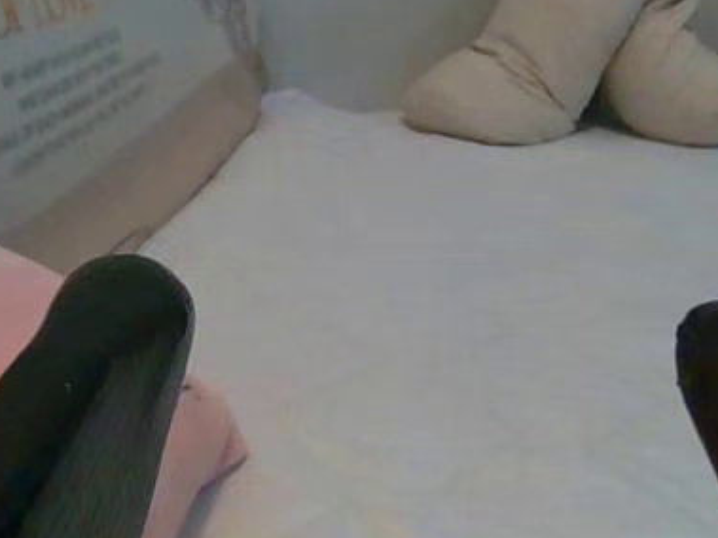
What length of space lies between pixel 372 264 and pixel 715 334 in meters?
0.566

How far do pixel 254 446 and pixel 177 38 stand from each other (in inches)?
22.70

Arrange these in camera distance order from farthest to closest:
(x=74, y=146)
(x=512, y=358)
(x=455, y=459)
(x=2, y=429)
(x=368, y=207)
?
(x=368, y=207) → (x=74, y=146) → (x=512, y=358) → (x=455, y=459) → (x=2, y=429)

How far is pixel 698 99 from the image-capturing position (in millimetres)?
972

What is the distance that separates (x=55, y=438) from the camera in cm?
6.6

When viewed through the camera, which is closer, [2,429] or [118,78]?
[2,429]

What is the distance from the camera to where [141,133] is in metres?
0.755

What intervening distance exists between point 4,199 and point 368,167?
436 millimetres

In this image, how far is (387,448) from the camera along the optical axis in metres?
0.436

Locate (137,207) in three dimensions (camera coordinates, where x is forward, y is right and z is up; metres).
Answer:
(0.702, -0.202, 0.056)

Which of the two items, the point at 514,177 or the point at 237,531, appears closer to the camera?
the point at 237,531

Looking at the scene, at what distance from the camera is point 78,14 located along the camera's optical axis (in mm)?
657

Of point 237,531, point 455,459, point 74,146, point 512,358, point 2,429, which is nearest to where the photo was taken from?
point 2,429

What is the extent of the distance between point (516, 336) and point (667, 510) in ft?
0.601

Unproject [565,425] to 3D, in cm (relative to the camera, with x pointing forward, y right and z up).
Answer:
(46.0, 12.4, -9.4)

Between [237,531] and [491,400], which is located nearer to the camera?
[237,531]

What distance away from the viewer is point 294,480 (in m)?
0.408

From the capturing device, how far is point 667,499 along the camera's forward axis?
1.324ft

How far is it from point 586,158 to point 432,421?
0.574 m

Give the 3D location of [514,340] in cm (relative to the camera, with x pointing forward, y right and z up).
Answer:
(55.0, 11.1, -5.1)

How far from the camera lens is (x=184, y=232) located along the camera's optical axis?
0.708m

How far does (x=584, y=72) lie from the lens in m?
0.998

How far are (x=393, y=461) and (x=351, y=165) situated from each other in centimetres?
51.9
